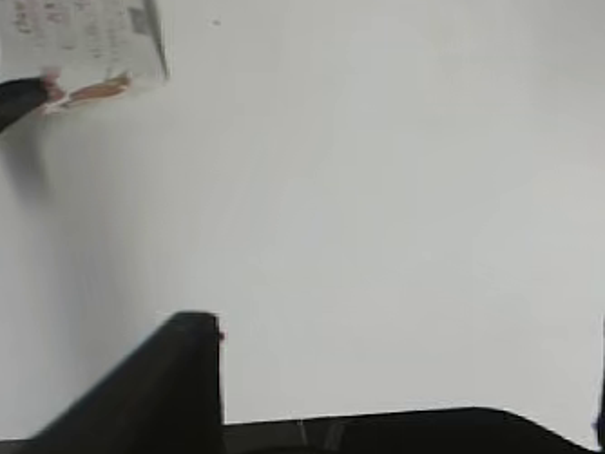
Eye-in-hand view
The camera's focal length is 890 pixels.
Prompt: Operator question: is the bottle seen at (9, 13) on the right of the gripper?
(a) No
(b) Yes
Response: (a) No

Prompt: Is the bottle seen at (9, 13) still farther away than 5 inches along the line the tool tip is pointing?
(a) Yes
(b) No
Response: (a) Yes

